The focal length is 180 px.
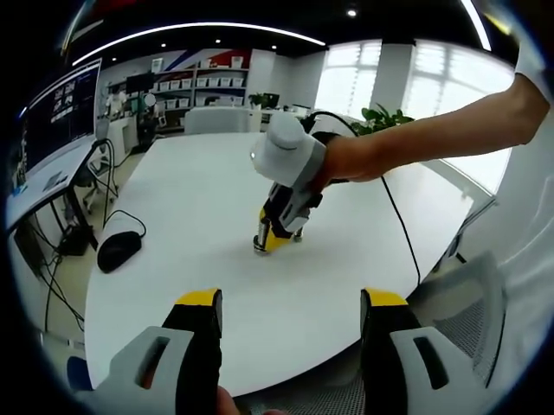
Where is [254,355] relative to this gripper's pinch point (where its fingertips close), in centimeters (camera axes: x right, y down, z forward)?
(-4.3, 12.3, 5.9)

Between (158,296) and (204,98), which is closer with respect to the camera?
(158,296)

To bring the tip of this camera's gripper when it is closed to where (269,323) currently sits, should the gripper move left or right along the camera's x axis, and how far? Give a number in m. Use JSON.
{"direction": "left", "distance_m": 0.026}

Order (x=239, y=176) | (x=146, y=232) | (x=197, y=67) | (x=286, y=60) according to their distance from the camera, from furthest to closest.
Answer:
(x=286, y=60) > (x=197, y=67) > (x=239, y=176) > (x=146, y=232)

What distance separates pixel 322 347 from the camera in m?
0.194

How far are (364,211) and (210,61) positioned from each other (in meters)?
5.044

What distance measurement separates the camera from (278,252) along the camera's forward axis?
33.3 centimetres

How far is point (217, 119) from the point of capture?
1.005 metres

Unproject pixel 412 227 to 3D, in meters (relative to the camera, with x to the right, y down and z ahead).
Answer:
(0.397, 0.052, 0.474)

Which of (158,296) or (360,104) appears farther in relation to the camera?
(360,104)

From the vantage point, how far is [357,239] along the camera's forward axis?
0.392 metres

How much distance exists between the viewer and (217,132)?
1041mm

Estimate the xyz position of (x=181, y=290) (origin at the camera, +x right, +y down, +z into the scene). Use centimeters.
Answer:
(-16.0, 12.2, 22.9)

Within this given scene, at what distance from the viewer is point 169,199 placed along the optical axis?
1.347 feet

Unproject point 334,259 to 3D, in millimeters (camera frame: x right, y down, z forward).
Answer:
(94, 93, 335)

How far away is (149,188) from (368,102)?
3.614 metres

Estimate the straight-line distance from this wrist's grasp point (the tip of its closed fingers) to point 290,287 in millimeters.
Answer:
170

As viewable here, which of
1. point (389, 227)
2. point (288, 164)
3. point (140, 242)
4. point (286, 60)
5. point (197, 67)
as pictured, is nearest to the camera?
point (288, 164)

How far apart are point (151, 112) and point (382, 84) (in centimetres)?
485.0

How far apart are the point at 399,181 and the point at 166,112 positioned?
499.1 centimetres

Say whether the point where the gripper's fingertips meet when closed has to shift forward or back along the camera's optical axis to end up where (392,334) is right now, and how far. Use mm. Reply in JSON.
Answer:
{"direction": "back", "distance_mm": 61}

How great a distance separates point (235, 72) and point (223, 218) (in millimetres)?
4987

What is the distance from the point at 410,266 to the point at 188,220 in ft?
1.680

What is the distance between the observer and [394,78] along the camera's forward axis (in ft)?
6.605

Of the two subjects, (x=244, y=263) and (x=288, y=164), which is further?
(x=244, y=263)

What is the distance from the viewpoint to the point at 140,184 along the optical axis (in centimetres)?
44.6

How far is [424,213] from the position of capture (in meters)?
0.580
